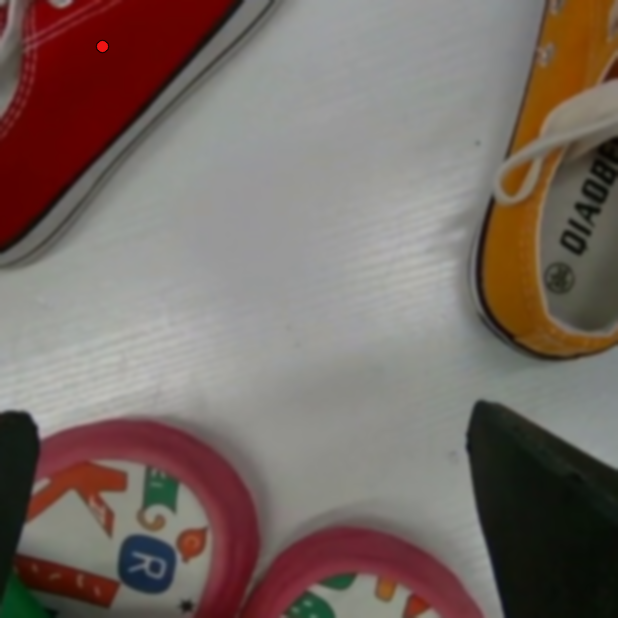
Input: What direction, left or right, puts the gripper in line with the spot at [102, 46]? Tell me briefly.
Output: Confirmed: left.
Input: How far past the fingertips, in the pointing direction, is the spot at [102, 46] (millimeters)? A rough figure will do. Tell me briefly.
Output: 161 mm more.
